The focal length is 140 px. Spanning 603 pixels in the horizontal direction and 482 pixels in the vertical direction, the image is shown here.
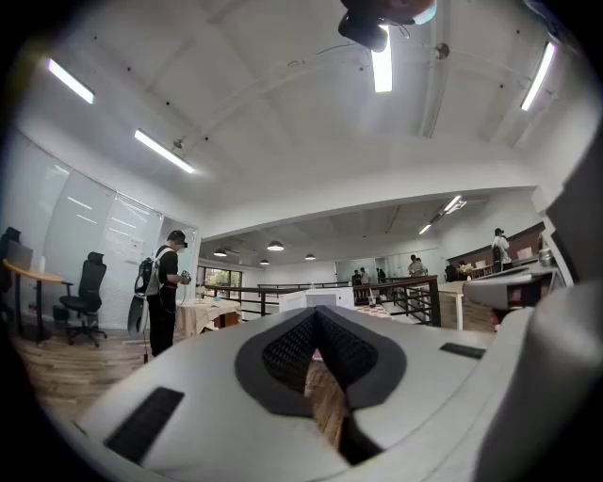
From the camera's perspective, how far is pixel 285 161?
8.737 feet

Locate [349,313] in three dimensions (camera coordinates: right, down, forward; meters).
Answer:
(0.028, 0.054, 0.093)

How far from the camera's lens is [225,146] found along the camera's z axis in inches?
86.42

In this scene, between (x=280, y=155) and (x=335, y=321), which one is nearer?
(x=335, y=321)

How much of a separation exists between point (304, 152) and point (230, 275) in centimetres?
471.1

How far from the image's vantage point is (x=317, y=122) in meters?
1.966

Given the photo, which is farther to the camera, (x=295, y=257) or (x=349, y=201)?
(x=295, y=257)

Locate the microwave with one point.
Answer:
(320, 299)

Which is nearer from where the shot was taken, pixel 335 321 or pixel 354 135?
pixel 335 321

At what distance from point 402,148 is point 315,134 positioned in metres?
1.505

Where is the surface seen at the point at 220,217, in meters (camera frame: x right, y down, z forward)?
(-2.050, -0.452, 2.975)

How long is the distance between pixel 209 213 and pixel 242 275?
271.1 centimetres

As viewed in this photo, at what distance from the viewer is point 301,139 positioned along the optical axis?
7.383ft

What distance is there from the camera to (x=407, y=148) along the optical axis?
73.28 inches

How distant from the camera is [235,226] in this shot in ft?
8.910

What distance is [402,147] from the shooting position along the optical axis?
1.893 m

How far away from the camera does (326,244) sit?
16.380 ft

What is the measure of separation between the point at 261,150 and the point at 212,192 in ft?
6.137
